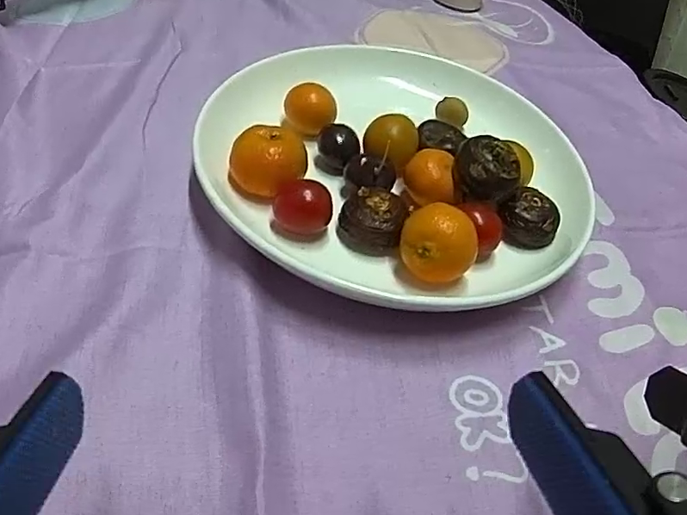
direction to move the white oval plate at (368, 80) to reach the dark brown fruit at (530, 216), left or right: right
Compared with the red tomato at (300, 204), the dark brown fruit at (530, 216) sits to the right in the photo.
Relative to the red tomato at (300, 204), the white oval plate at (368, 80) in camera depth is farther.
